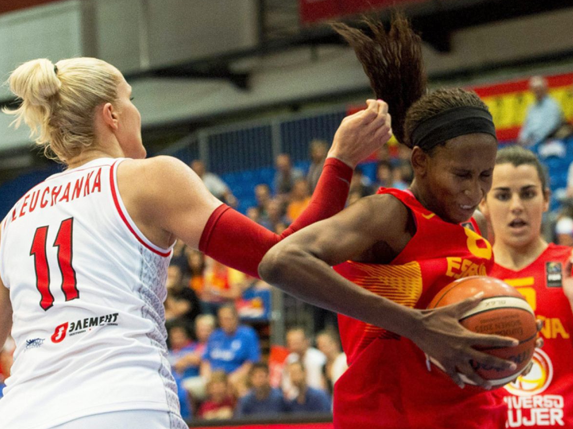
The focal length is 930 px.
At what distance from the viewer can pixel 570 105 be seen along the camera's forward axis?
10.4 meters

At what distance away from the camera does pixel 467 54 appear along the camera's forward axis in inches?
511

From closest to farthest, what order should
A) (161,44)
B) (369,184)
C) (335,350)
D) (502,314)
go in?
(502,314)
(335,350)
(369,184)
(161,44)

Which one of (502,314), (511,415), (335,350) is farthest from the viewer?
(335,350)

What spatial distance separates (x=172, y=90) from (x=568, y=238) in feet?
31.0

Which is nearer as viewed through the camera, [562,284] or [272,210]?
[562,284]

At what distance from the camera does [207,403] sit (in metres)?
8.74

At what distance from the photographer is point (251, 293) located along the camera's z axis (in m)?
10.5

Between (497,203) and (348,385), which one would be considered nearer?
(348,385)

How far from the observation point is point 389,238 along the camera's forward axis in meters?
2.43

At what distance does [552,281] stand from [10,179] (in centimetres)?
1726

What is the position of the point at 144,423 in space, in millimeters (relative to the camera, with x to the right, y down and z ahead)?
(-338, 499, 2219)

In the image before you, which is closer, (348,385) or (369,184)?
(348,385)

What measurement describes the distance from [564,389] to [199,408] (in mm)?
6346

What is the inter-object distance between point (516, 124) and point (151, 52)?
6.81 metres

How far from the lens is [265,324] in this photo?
34.6ft

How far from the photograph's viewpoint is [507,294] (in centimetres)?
237

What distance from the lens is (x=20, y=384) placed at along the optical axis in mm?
2325

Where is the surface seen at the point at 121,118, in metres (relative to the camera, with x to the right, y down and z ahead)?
(-0.46, -0.27, 2.58)

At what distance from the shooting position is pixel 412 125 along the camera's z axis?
2596 millimetres

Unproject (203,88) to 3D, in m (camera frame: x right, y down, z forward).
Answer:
(-1.41, -2.15, 15.90)

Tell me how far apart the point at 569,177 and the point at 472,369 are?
7.61m

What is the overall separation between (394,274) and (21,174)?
57.8 feet
